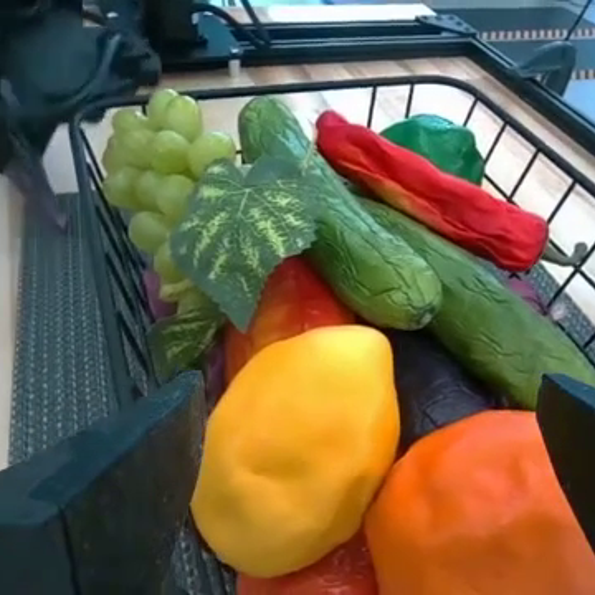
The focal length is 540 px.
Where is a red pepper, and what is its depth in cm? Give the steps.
Pixel: (433, 190)
Edge pixels: (317, 137), (540, 252)
Apparent size = √((540 − 317)² + (252 − 137)²) = 251 px
Actual size ≈ 12.0 cm
Depth = focal length × actual size ÷ apparent size = 540 × 12.0 ÷ 251 = 25.8 cm
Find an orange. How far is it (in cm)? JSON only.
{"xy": [475, 503], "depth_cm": 12.4}
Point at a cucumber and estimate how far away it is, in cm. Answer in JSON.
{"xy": [351, 248], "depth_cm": 20.2}
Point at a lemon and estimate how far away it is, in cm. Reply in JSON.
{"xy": [303, 437], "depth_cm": 13.9}
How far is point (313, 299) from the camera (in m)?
0.213
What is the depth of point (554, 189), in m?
0.490
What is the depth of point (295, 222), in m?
0.168
